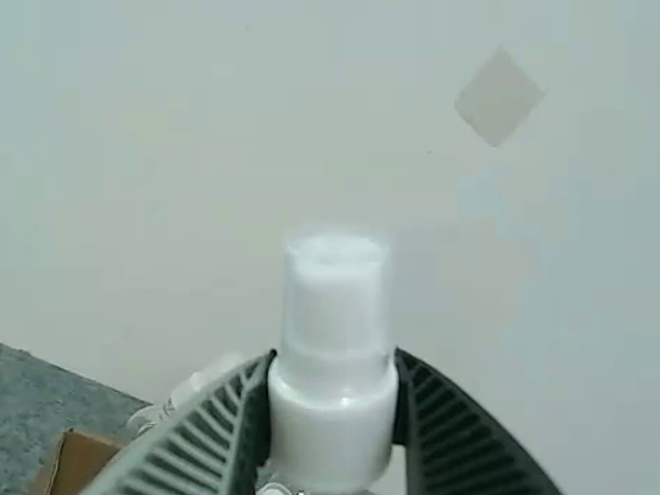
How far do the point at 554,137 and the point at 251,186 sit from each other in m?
0.258

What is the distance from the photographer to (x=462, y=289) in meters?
0.563

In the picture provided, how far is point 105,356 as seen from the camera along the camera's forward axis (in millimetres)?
520

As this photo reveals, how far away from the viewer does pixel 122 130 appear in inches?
18.16

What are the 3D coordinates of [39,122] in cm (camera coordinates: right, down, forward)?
(-19.9, -8.6, 45.2)

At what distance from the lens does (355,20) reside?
0.465 m

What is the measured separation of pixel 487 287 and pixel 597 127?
16.6 centimetres

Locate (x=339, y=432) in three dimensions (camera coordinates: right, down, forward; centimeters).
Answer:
(0.2, 3.4, 11.3)

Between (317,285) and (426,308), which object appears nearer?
(317,285)

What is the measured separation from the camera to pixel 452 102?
0.503 m

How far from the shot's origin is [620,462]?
0.666 m

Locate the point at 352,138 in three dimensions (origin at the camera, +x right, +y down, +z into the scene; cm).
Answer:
(1.8, -8.5, 49.4)

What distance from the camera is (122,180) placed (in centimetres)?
47.5

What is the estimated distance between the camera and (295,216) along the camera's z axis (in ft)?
1.661

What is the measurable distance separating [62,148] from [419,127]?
0.867 feet

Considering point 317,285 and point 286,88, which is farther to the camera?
point 286,88

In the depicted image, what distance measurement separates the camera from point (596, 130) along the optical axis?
1.743 feet

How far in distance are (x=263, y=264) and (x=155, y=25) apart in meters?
0.189

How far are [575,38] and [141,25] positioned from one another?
0.327 meters

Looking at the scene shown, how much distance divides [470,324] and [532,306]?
0.062m

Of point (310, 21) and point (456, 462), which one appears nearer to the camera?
point (456, 462)
